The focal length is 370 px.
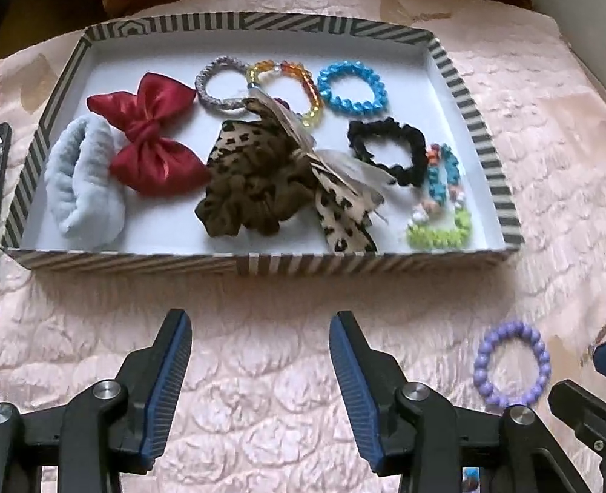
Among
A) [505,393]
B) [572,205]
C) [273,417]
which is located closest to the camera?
[273,417]

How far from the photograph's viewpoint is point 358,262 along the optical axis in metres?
0.20

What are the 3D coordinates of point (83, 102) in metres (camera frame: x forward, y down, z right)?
(0.255, -0.120, -0.180)

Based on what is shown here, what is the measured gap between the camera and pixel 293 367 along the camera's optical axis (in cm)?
20.1

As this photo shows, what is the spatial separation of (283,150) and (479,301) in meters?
0.16

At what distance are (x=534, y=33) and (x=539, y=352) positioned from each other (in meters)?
0.44

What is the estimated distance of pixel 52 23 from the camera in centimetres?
31.6

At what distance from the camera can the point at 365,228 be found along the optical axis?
0.789 ft

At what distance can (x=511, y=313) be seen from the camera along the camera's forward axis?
0.23 metres

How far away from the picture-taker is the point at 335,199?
0.21 meters

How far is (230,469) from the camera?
0.17m

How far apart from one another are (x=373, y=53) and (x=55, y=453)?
0.36m

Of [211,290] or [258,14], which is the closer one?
[211,290]

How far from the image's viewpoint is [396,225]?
245 millimetres

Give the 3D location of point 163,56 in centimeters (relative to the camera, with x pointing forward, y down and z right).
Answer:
(28.3, -16.8, -12.0)

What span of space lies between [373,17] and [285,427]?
378 millimetres

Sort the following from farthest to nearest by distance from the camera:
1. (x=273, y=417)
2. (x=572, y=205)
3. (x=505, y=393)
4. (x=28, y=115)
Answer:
1. (x=572, y=205)
2. (x=28, y=115)
3. (x=505, y=393)
4. (x=273, y=417)

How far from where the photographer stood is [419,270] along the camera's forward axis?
0.767 feet

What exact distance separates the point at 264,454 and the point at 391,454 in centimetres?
13.5

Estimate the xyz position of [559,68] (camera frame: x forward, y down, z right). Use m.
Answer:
(0.384, -0.237, 0.367)

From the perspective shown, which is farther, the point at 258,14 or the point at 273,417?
the point at 258,14

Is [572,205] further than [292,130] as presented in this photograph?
Yes
